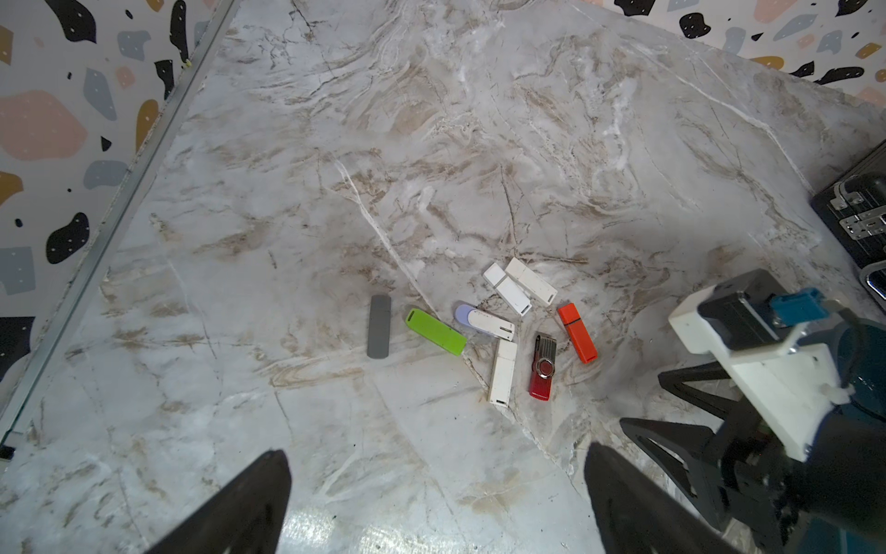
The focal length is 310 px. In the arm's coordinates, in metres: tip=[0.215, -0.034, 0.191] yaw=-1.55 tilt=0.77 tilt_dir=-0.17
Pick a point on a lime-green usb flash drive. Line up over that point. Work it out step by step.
Lime-green usb flash drive: pixel (422, 324)
Going straight down, the gripper lands at: (402, 411)
Gap right in the picture: about 0.015 m
Gap up in the picture: about 0.071 m
Picture right, in the arm's axes = (cos(yaw), sin(yaw)) = (cos(-1.55), sin(-1.55)) = (0.021, -1.000)
Picture up, in the arm's axes = (-sin(yaw), cos(yaw)) = (1.000, 0.021)
Move = gap right * picture right + gap up * picture up = 0.015 * (0.021, -1.000) + 0.071 * (1.000, 0.021) = (0.071, -0.014) m
New position = tip + move = (0.215, -0.034) + (0.071, -0.014) = (0.286, -0.048) m
Distance to move = sqrt(0.071^2 + (-0.014)^2) = 0.072 m
Lined up before moving (within 0.02 m)? 0.072 >= 0.02, so no
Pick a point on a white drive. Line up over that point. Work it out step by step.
White drive: pixel (524, 275)
Going straight down, the gripper lands at: (402, 411)
Gap right in the picture: about 0.117 m
Gap up in the picture: about 0.118 m
Picture right, in the arm's axes = (cos(yaw), sin(yaw)) = (cos(-1.55), sin(-1.55)) = (0.021, -1.000)
Picture up, in the arm's axes = (-sin(yaw), cos(yaw)) = (1.000, 0.021)
Move = gap right * picture right + gap up * picture up = 0.117 * (0.021, -1.000) + 0.118 * (1.000, 0.021) = (0.120, -0.115) m
New position = tip + move = (0.215, -0.034) + (0.120, -0.115) = (0.335, -0.149) m
Distance to move = sqrt(0.120^2 + (-0.115)^2) = 0.166 m
Lined up before moving (within 0.02 m)? 0.166 >= 0.02, so no
